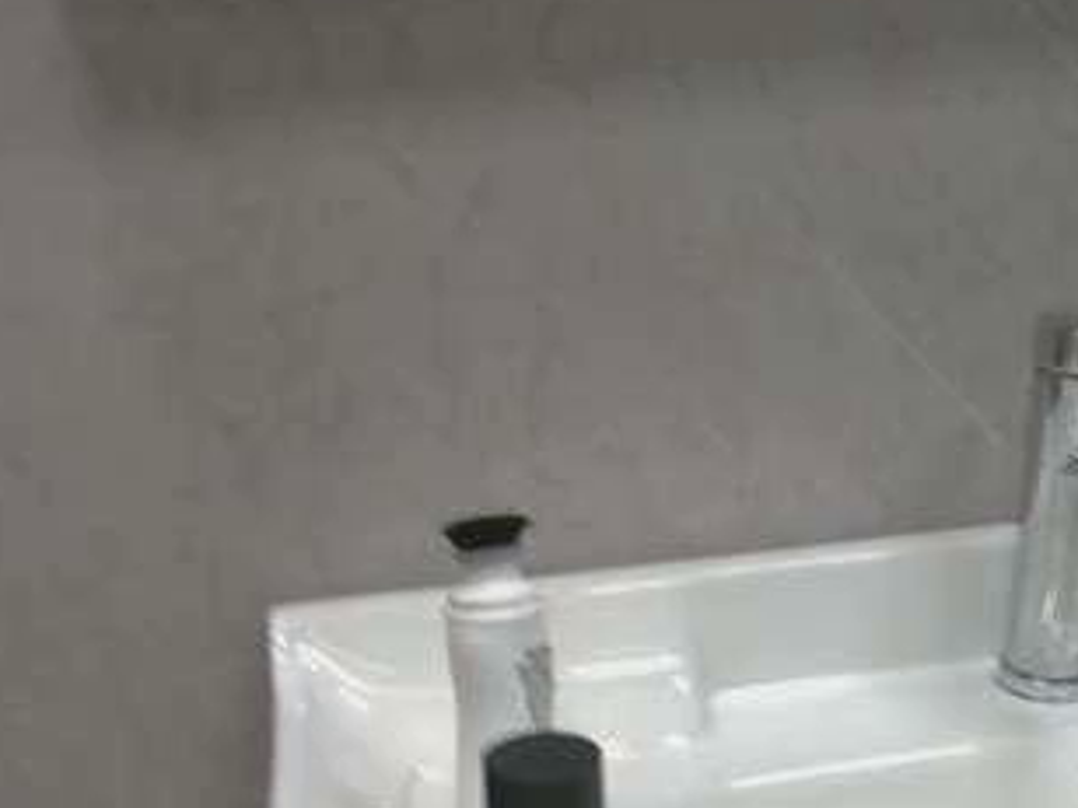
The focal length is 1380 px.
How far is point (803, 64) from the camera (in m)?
0.658
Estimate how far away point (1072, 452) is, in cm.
63.8
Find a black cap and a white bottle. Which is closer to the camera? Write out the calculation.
Black cap: pixel (544, 774), depth ~ 36.8 cm
White bottle: pixel (498, 631), depth ~ 51.4 cm
Comparison: 36.8 < 51.4
Answer: black cap
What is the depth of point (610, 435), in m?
0.699
